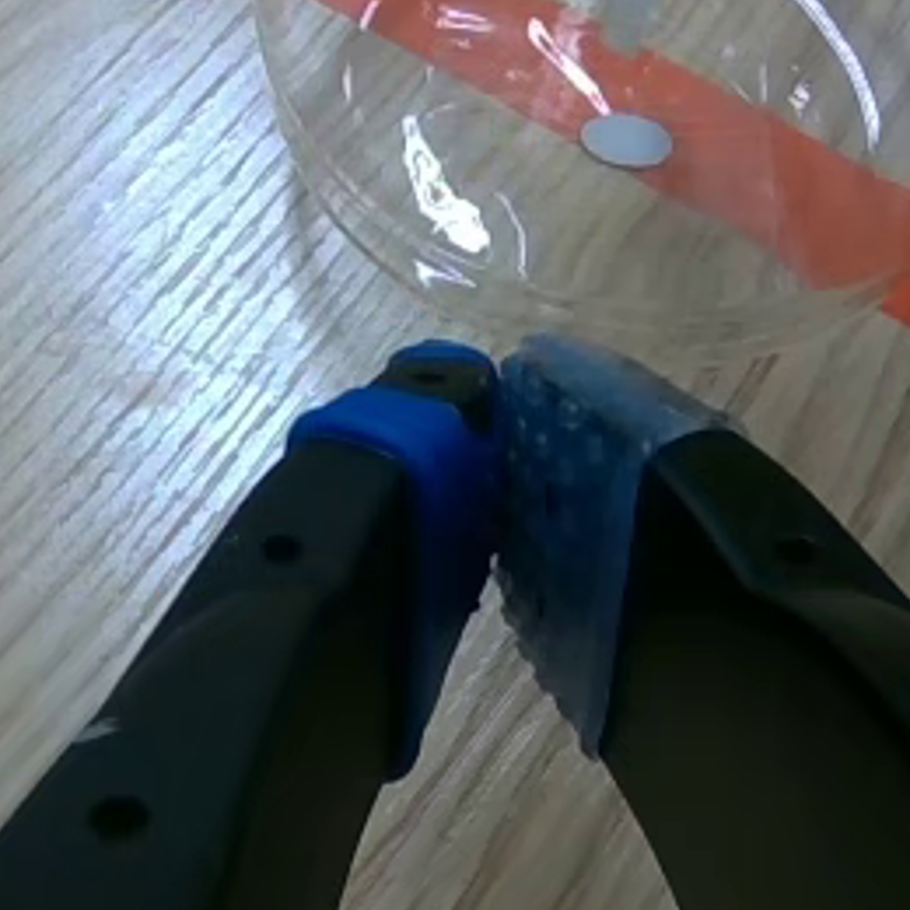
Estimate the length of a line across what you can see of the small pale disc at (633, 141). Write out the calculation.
Actual size ≈ 1.2 cm
Edge pixels: (582, 141), (670, 141)
Size in pixels = 670 - 582 = 88 px
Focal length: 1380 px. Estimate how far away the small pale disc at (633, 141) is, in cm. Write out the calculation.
Depth = focal length × actual size / size in pixels = 1380 × 1.2 / 88 = 18.8 cm
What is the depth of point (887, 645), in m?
0.10
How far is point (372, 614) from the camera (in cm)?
11.6
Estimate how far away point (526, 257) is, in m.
0.18
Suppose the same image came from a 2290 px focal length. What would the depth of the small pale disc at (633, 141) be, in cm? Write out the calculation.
Depth = focal length × actual size / size in pixels = 2290 × 1.2 / 88 = 31.2 cm
